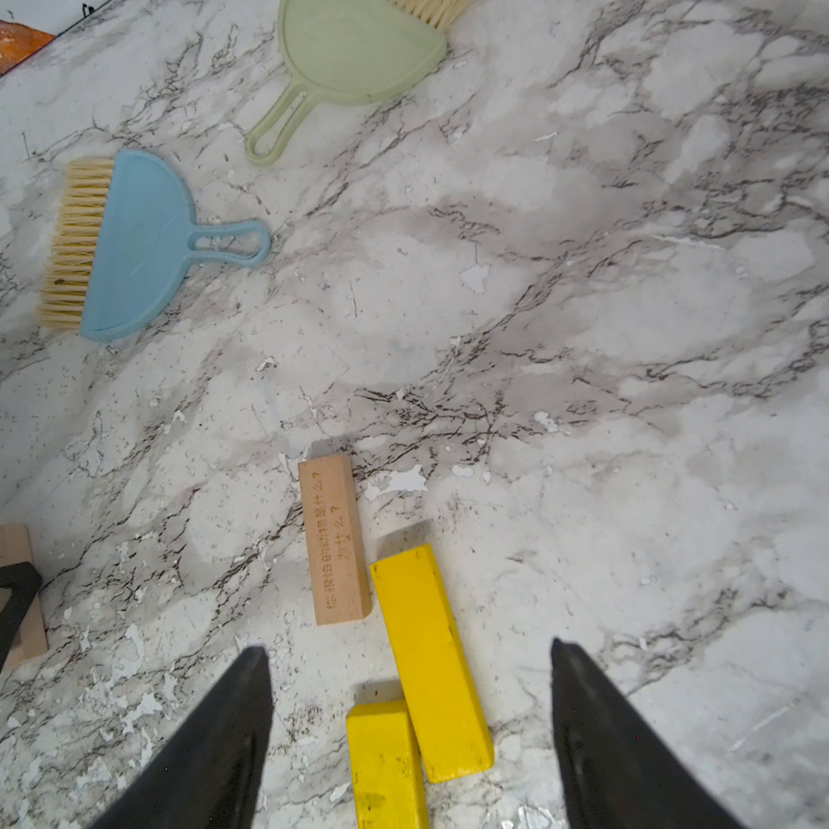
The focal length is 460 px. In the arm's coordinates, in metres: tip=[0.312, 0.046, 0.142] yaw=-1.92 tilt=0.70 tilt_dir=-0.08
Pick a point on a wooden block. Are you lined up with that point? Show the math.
Wooden block: at (342, 594)
Going straight down, the gripper lands at: (461, 583)
Offset right in the image ≈ -0.057 m
Offset up in the image ≈ -0.005 m
Image right, in the arm's axes = (cos(yaw), sin(yaw)) = (cos(-1.92), sin(-1.92)) = (-0.342, -0.940)
Image up, in the arm's axes = (-sin(yaw), cos(yaw)) = (0.940, -0.342)
Move = offset right · image right + offset up · image up = -0.057 · (-0.342, -0.940) + (-0.005) · (0.940, -0.342) = (0.015, 0.055) m
Target = tip + move = (0.312, 0.046) + (0.015, 0.055) = (0.327, 0.101) m
Distance to move = √(0.015² + 0.055²) = 0.057 m
Lined up (within 0.02 m)? 0.057 ≥ 0.02, so no
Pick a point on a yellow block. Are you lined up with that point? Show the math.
Yellow block: at (420, 629)
Going straight down, the gripper lands at: (461, 583)
Offset right in the image ≈ -0.018 m
Offset up in the image ≈ -0.017 m
Image right, in the arm's axes = (cos(yaw), sin(yaw)) = (cos(-1.92), sin(-1.92)) = (-0.342, -0.940)
Image up, in the arm's axes = (-sin(yaw), cos(yaw)) = (0.940, -0.342)
Move = offset right · image right + offset up · image up = -0.018 · (-0.342, -0.940) + (-0.017) · (0.940, -0.342) = (-0.010, 0.023) m
Target = tip + move = (0.312, 0.046) + (-0.010, 0.023) = (0.302, 0.069) m
Distance to move = √((-0.010)² + 0.023²) = 0.025 m
Lined up (within 0.02 m)? 0.025 ≥ 0.02, so no
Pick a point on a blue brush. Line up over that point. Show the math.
Blue brush: at (126, 251)
Going straight down, the gripper lands at: (461, 583)
Offset right in the image ≈ -0.209 m
Offset up in the image ≈ 0.183 m
Image right, in the arm's axes = (cos(yaw), sin(yaw)) = (cos(-1.92), sin(-1.92)) = (-0.342, -0.940)
Image up, in the arm's axes = (-sin(yaw), cos(yaw)) = (0.940, -0.342)
Move = offset right · image right + offset up · image up = -0.209 · (-0.342, -0.940) + 0.183 · (0.940, -0.342) = (0.243, 0.134) m
Target = tip + move = (0.312, 0.046) + (0.243, 0.134) = (0.555, 0.180) m
Distance to move = √(0.243² + 0.134²) = 0.277 m
Lined up to begin with (within 0.02 m)? 0.277 ≥ 0.02, so no
